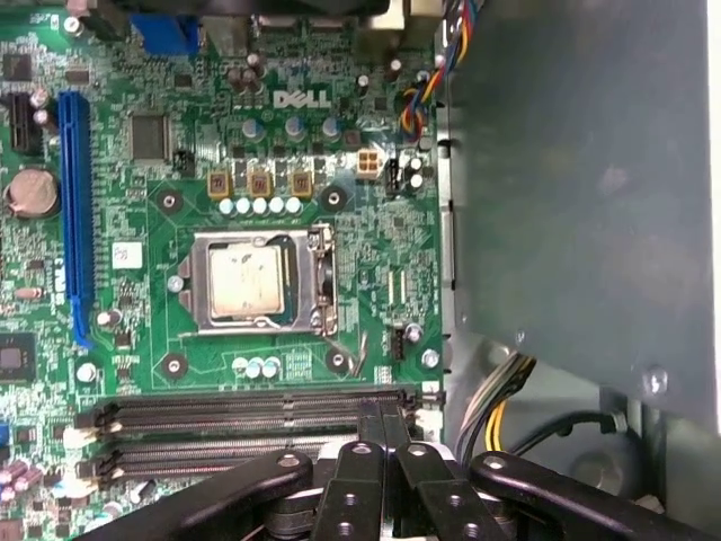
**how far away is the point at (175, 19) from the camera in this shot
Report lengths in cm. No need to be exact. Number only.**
18

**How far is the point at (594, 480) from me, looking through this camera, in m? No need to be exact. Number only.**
0.23

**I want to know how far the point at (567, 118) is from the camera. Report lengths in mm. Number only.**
114

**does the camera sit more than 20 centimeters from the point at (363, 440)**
No

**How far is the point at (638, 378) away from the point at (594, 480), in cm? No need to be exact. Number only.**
18

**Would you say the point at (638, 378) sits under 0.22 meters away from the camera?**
Yes

